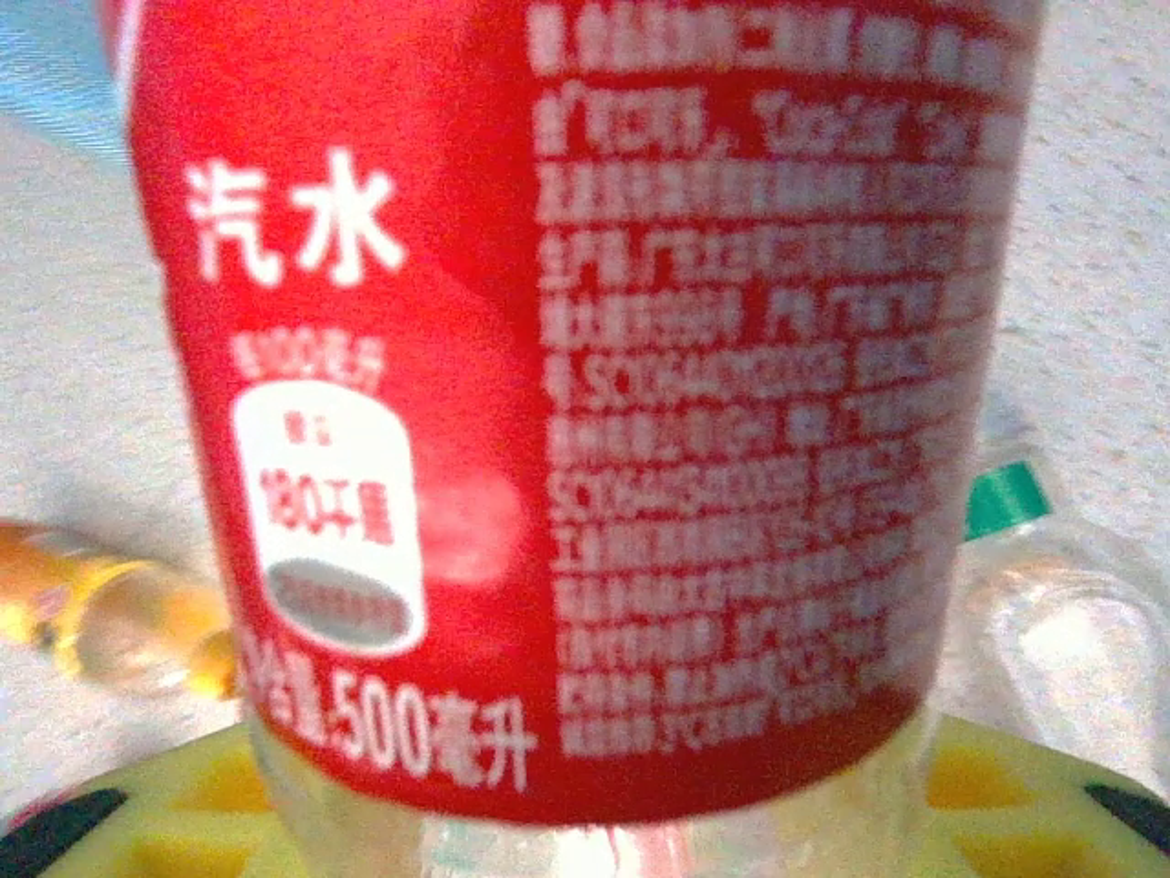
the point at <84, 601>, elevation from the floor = 5.8 centimeters.
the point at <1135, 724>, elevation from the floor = 4.6 centimeters.
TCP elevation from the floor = 21.5 centimeters.
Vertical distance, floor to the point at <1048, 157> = 0.0 centimeters.
